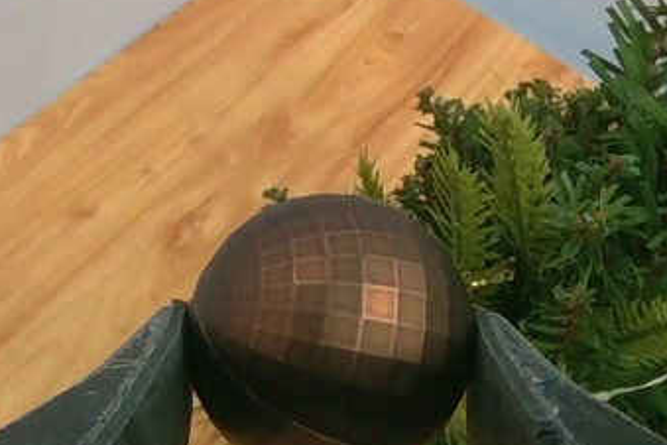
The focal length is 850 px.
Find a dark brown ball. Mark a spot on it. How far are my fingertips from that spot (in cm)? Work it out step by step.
Where the fingertips would meet: pixel (332, 330), depth ≈ 14.9 cm
Dark brown ball: pixel (333, 312), depth ≈ 12.5 cm
Ahead = object depth - fingertip depth = 12.5 - 14.9 = -2.4 cm
Right of the fingertips ≈ 0.0 cm
Down from the fingertips ≈ -0.6 cm
Distance = sqrt(ahead^2 + right^2 + down^2) = sqrt((-2.4)^2 + 0.0^2 + (-0.6)^2) = 2.5 cm
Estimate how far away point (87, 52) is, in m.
0.644
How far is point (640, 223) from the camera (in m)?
0.198
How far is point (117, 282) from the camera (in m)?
0.568
